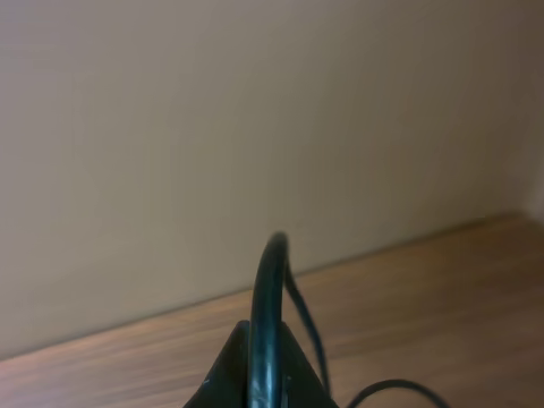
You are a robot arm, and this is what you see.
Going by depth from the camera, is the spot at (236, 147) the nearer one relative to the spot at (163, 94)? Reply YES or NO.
NO.
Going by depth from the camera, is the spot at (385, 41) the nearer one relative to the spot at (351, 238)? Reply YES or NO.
YES.
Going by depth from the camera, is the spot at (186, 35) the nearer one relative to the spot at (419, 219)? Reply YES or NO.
YES.
